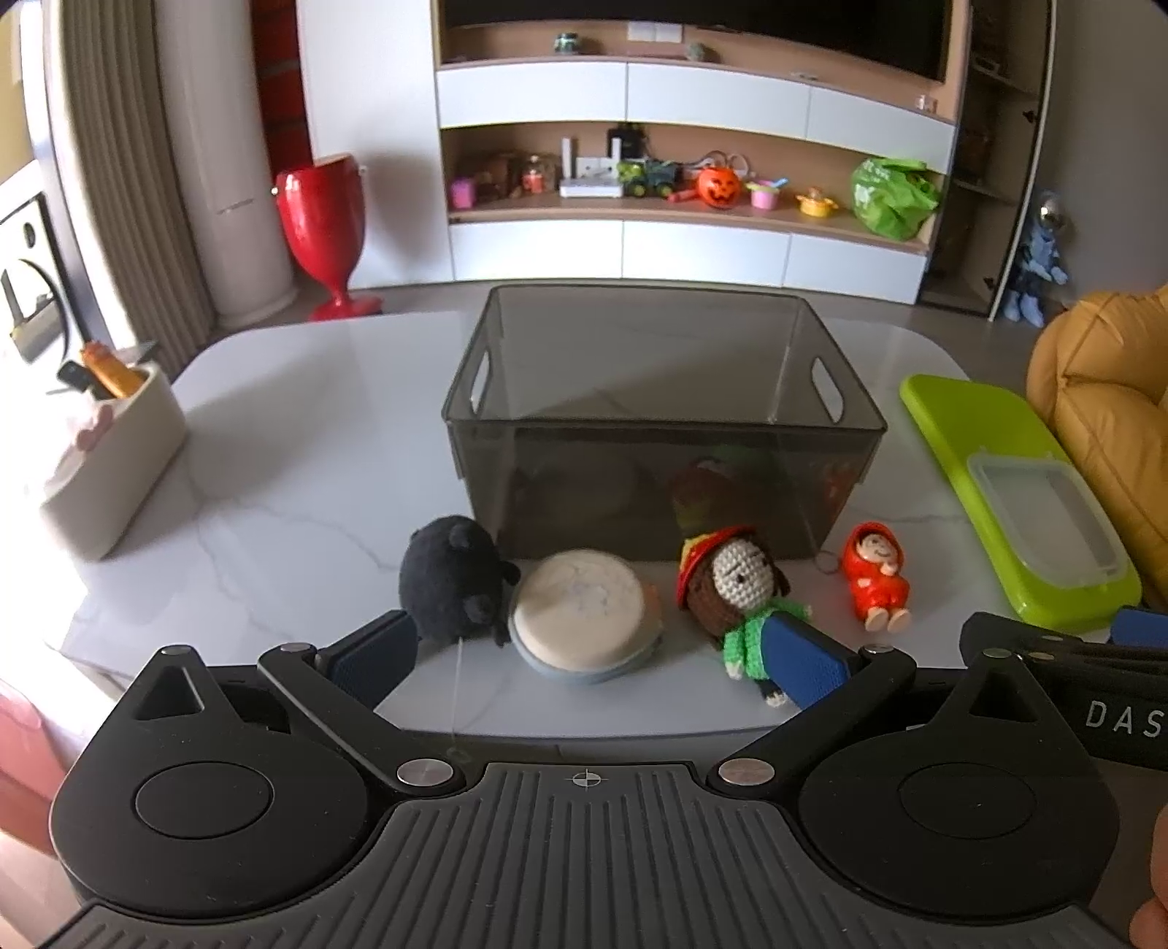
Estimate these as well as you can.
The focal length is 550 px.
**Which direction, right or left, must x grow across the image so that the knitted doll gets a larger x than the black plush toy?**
right

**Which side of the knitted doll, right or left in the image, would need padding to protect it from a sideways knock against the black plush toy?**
left

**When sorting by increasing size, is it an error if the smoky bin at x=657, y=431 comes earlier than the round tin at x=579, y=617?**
yes

